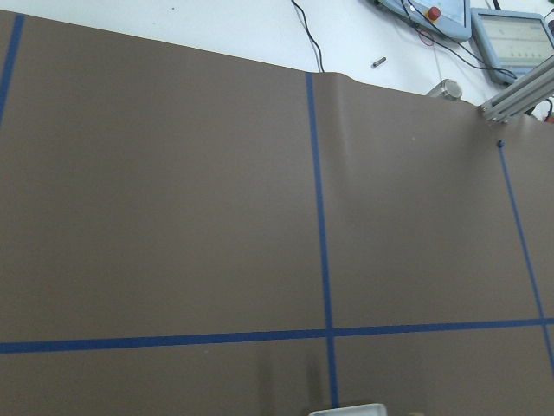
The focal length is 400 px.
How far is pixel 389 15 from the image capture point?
92.2 centimetres

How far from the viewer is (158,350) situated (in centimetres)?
43.4

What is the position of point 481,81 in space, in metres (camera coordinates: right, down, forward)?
(0.504, -0.317, 0.992)

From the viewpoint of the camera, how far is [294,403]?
1.587 feet

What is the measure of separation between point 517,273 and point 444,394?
0.925 ft

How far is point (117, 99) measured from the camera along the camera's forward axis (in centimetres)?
49.1

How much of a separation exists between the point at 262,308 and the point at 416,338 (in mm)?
249

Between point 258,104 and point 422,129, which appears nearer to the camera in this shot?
point 258,104

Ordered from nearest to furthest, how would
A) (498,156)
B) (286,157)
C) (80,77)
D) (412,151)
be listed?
(80,77)
(286,157)
(412,151)
(498,156)

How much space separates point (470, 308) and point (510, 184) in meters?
0.256

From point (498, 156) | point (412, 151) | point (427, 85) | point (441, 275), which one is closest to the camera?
point (441, 275)

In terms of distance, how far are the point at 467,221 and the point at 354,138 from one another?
10.48 inches

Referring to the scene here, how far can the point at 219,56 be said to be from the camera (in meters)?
0.575

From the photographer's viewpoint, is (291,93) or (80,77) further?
(291,93)

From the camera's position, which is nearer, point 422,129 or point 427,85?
point 422,129

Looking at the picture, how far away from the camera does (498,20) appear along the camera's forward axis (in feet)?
3.259

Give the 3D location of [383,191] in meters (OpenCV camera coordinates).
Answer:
(0.171, -0.029, 0.646)

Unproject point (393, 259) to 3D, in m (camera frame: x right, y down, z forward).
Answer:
(0.177, 0.075, 0.615)

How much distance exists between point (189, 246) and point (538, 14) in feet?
3.792

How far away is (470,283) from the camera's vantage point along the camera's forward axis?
682 mm

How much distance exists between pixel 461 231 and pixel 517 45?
1.962ft

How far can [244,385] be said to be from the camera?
1.522 ft

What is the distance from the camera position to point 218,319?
471 mm
